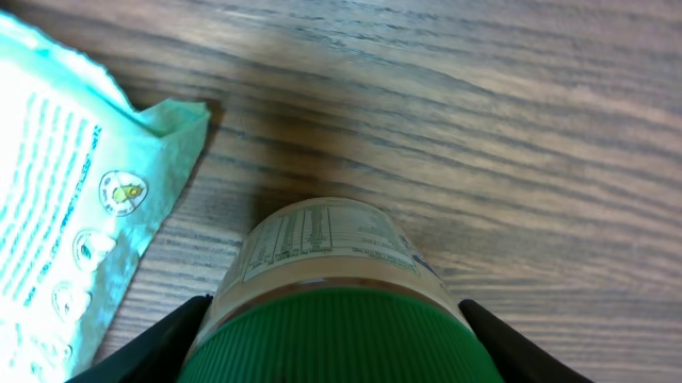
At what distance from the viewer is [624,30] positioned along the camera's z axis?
0.113 meters

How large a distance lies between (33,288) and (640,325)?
0.221m

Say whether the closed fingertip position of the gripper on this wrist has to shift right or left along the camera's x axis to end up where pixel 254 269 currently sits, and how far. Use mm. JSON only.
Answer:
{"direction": "left", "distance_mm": 19}

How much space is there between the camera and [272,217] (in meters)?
0.116

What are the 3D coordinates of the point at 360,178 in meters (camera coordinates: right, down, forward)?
(0.008, -0.004, 0.119)

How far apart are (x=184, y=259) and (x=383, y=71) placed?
9.4cm

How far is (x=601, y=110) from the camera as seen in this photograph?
12.0cm

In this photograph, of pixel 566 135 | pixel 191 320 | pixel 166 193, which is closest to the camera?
pixel 191 320

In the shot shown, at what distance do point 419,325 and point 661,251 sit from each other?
137mm

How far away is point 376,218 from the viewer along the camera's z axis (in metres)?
0.109

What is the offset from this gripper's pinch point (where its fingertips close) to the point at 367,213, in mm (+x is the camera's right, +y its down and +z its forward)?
(9, -27, 16)

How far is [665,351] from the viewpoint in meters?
0.149

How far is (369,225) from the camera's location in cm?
9.7

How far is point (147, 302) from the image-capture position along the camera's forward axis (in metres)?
0.125

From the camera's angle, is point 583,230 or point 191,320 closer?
point 191,320

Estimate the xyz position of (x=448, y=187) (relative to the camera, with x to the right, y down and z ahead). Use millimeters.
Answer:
(39, -1, 123)

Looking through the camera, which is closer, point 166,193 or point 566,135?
point 166,193

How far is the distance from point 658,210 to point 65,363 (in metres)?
0.213

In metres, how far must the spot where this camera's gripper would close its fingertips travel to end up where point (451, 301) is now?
0.033

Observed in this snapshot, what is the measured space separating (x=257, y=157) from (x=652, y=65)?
13.8 centimetres

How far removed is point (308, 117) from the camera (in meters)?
0.113

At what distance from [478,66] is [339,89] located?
47 mm

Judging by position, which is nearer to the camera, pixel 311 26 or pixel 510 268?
pixel 311 26

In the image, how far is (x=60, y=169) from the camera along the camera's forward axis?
8.6 centimetres

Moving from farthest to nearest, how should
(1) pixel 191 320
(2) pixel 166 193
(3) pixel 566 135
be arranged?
(3) pixel 566 135
(2) pixel 166 193
(1) pixel 191 320

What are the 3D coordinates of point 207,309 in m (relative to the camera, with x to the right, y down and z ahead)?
(-0.032, 0.030, 0.085)

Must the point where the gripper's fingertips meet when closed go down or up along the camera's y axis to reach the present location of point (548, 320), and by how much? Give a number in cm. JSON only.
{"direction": "down", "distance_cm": 1.9}
